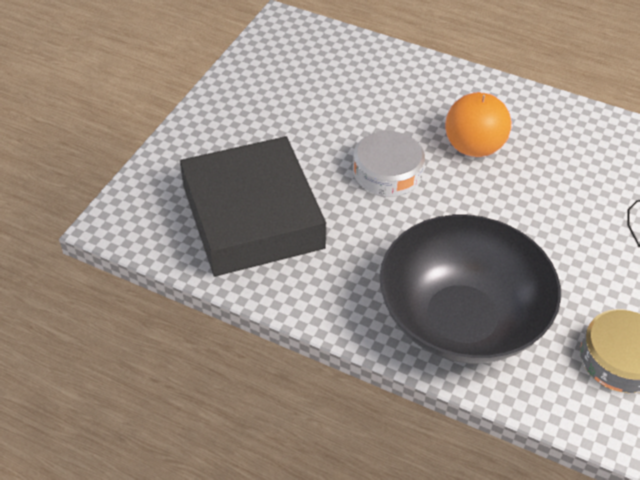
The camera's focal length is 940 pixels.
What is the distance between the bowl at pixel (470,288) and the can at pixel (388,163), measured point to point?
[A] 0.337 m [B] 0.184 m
B
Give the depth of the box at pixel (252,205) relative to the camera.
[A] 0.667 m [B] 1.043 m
B
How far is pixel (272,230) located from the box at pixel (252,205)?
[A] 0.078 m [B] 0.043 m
B
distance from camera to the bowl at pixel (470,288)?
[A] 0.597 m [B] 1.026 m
B
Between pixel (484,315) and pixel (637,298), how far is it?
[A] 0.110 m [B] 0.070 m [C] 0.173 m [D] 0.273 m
C
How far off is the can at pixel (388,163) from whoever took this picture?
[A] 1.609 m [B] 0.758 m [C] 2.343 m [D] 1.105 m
D
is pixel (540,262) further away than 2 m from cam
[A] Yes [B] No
B
